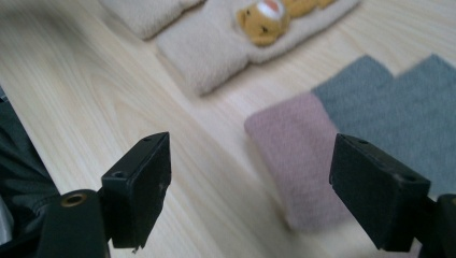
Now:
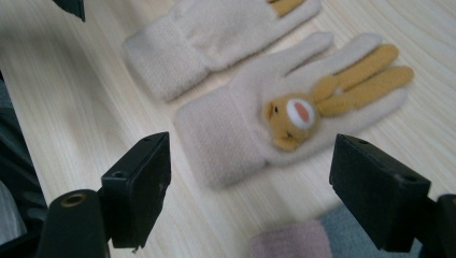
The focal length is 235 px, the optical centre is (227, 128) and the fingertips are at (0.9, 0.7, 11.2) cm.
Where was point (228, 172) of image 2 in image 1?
[214, 71]
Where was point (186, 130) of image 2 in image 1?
[168, 48]
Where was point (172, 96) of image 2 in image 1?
[151, 31]
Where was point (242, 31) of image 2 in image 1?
out of view
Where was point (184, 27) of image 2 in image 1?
out of view
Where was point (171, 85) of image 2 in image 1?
[148, 19]
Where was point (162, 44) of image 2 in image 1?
out of view
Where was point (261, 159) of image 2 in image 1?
[243, 54]
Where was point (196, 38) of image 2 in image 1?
out of view
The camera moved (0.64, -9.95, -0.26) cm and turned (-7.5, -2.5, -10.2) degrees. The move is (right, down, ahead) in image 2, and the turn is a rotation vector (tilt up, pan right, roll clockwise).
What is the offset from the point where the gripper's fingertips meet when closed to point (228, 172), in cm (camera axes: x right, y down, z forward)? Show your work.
Same point in image 1: (214, 71)
Lens distortion: small
Corrected for the turn = (214, 71) rotated by (7.5, 2.5, 10.2) degrees = (237, 37)
Disparity in y = 37 − 172 = -135 px
Pixels from centre = 37 − 128 = -91 px
Depth = (focal length × move down − pixels from centre × move ahead) / disparity = (235 × (-9.95) − (-91) × (-0.26)) / (-135) = (-2338.25 − 23.66) / (-135) = -2361.91 / (-135) = 17.5 cm
Right of the camera = (x − centre x) × depth / focal length = (228 − 227) × 17.5 / 235 = 0.1 cm
Down from the camera = (y − centre y) × depth / focal length = (172 − 128) × 17.5 / 235 = 3.3 cm
From the fingertips = (right, down, depth) − fingertips = (0.1, 3.3, 17.5) − (0.9, 0.7, 11.2) = (-0.8, 2.6, 6.3) cm
Would the fingertips close on that exact spot? no
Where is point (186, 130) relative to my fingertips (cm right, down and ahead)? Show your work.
Same point in image 1: (168, 48)
Lens distortion: small
Corrected for the turn = (168, 48) rotated by (7.5, 2.5, 10.2) degrees = (194, 4)
Disparity in y = 4 − 130 = -126 px
Pixels from centre = 4 − 128 = -124 px
Depth = (focal length × move down − pixels from centre × move ahead) / disparity = (235 × (-9.95) − (-124) × (-0.26)) / (-126) = (-2338.25 − 32.24) / (-126) = -2370.49 / (-126) = 18.8 cm
Right of the camera = (x − centre x) × depth / focal length = (186 − 227) × 18.8 / 235 = -3.3 cm
Down from the camera = (y − centre y) × depth / focal length = (130 − 128) × 18.8 / 235 = 0.2 cm
From the fingertips = (right, down, depth) − fingertips = (-3.3, 0.2, 18.8) − (0.9, 0.7, 11.2) = (-4.2, -0.5, 7.6) cm
Would the fingertips close on that exact spot? no
